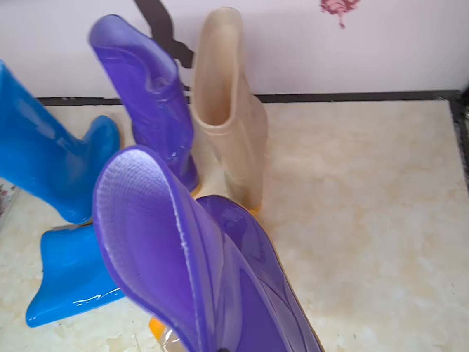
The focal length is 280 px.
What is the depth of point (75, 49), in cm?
62.0
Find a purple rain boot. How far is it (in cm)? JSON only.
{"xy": [142, 70], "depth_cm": 33.8}
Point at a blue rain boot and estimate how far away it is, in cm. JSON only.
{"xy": [78, 287], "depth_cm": 47.9}
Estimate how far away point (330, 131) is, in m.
0.550
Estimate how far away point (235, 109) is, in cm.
26.7
